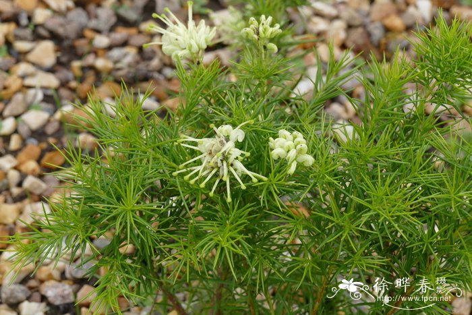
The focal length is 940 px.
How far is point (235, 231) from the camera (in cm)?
38.5
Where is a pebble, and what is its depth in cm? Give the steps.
Pixel: (42, 80)
Endpoints: (24, 80), (60, 82)
Span in the image = √((60 - 24)² + (82 - 80)²) = 36 px
Real span ≈ 2.5 cm
Depth = focal length × real span / span in the image = 940 × 2.5 / 36 = 65.3 cm
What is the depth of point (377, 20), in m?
0.742
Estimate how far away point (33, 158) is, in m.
0.613
